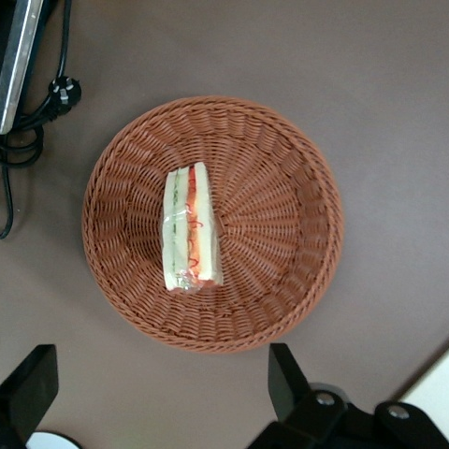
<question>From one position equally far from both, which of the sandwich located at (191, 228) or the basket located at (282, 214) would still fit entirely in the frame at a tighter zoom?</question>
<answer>the sandwich</answer>
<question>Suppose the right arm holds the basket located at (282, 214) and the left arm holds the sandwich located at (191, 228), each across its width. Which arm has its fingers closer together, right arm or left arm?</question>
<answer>left arm</answer>
